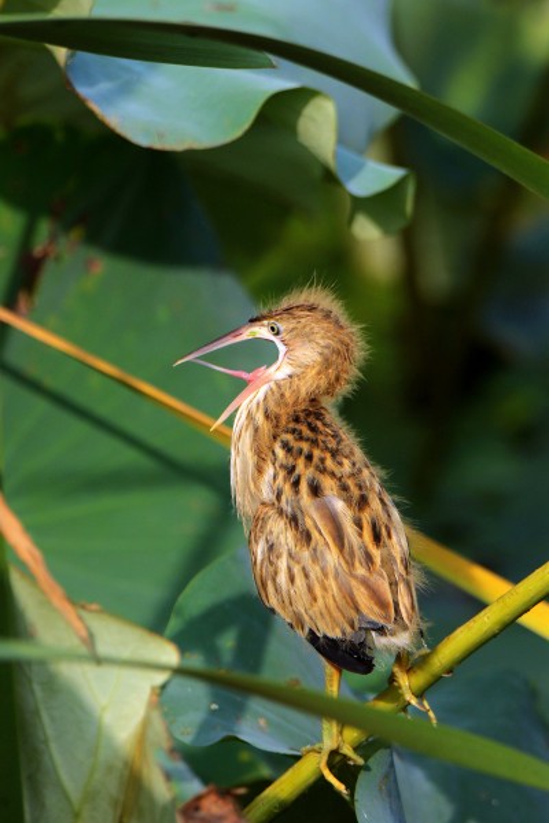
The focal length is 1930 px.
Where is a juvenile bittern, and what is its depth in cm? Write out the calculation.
Location: (316, 498)
Edge pixels: (279, 305), (345, 790)
Size in the image = √((345 − 279)² + (790 − 305)²) = 489 px
Physical size ≈ 21.5 cm
Depth = focal length × physical size ÷ size in the image = 1930 × 21.5 ÷ 489 = 84.9 cm
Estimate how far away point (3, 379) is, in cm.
107.2
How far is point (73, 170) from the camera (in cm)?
111.4
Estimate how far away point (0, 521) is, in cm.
76.3
